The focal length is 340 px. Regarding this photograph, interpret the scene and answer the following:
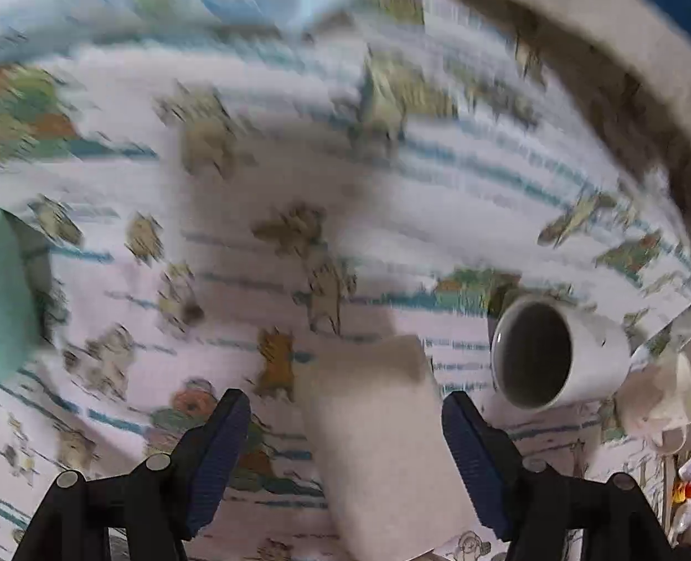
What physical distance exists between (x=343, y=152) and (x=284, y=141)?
0.077 feet

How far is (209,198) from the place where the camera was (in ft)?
0.507

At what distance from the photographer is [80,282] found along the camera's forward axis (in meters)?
0.173

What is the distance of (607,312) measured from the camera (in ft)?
0.939

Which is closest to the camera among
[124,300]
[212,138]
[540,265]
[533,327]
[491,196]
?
[212,138]

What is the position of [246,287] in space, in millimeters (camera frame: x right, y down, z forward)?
(-63, 4, 209)

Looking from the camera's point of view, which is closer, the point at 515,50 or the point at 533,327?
the point at 515,50

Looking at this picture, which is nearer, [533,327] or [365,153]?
[365,153]

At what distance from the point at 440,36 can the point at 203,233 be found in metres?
0.171

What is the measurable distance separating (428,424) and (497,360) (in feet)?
0.439

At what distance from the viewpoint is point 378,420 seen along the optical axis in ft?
0.446

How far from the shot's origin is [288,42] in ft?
0.304

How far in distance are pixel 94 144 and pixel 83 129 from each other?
10mm

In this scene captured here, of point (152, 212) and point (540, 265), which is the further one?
point (540, 265)

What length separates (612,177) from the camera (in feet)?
0.498

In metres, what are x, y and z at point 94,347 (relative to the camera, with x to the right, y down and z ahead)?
(-0.151, 0.037, 0.162)

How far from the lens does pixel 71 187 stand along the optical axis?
0.128 m

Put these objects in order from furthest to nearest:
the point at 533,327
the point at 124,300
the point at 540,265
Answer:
the point at 533,327 → the point at 540,265 → the point at 124,300

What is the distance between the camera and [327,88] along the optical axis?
103 millimetres

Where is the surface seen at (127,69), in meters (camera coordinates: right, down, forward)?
(-0.075, -0.075, 0.083)

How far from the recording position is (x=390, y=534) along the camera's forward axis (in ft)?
0.372

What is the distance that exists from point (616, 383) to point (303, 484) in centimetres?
25.4

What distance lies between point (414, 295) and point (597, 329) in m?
0.143
